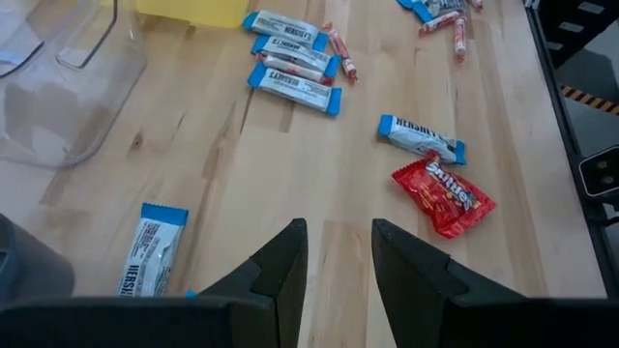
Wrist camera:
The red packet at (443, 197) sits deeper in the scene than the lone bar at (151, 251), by 66 mm.
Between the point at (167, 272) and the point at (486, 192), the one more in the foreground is the point at (167, 272).
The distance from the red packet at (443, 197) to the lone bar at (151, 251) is 244 mm.
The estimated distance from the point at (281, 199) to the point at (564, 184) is 308 mm.
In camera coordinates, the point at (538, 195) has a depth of 325 mm.
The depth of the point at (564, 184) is 338 mm.
